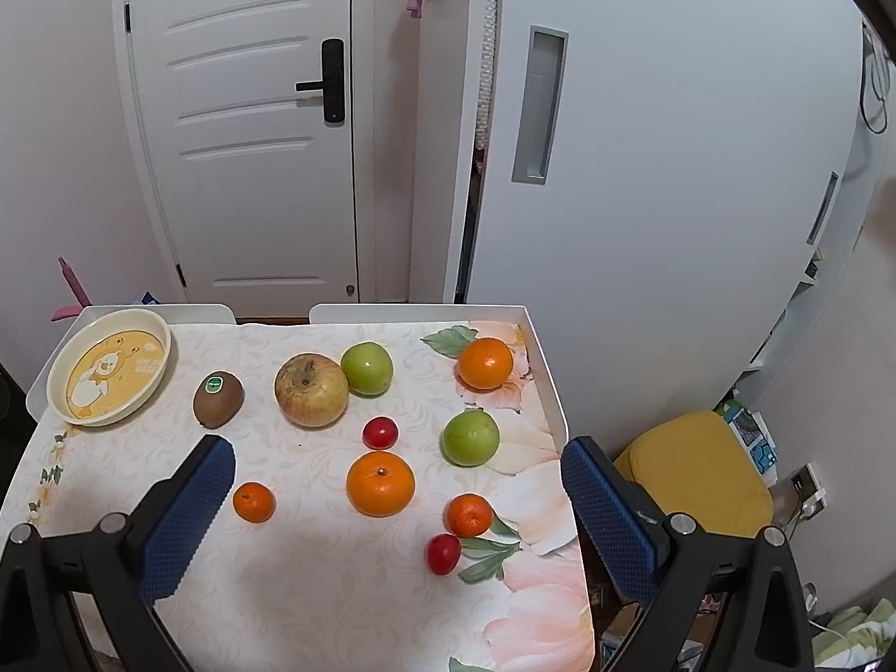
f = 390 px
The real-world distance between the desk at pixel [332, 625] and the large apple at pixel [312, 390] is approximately 21 cm.
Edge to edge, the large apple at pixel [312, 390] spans 7 cm.
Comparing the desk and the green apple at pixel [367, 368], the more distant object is the green apple.
